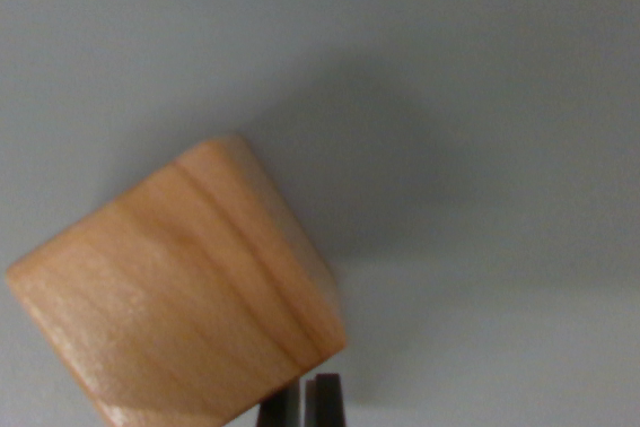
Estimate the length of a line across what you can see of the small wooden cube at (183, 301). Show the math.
Real span ~ 4.4 cm
Edges: (117, 198), (251, 406)
Span in pixels = sqrt((251 - 117)**2 + (406 - 198)**2) = 247 px
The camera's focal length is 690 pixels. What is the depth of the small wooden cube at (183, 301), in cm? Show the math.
Distance = focal length * real span / span in pixels = 690 * 4.4 / 247 = 12.3 cm
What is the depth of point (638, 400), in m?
0.167
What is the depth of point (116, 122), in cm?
15.9
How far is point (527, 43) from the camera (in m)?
0.159
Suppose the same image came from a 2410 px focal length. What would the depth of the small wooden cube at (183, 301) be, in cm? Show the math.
Distance = focal length * real span / span in pixels = 2410 * 4.4 / 247 = 42.9 cm
